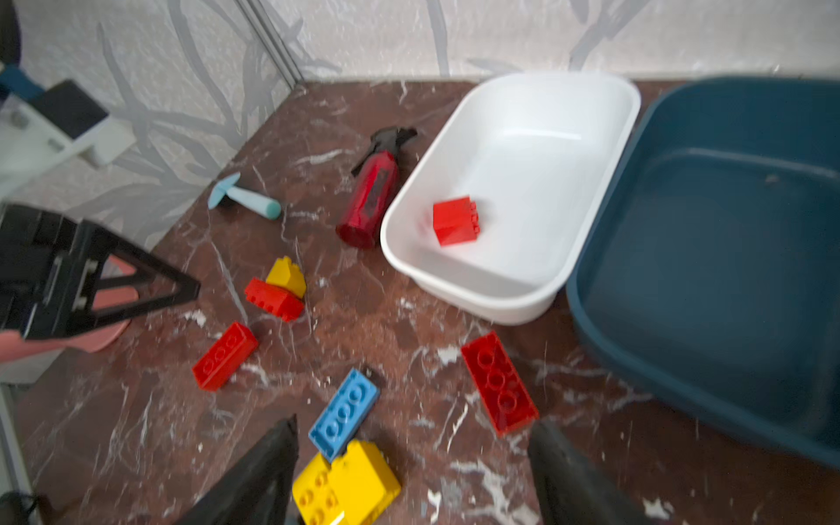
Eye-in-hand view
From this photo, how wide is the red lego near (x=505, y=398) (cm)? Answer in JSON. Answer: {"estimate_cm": 3.2}
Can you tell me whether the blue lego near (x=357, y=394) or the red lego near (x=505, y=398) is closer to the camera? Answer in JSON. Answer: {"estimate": "red lego"}
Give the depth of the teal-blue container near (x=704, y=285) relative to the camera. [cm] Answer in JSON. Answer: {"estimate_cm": 22.5}
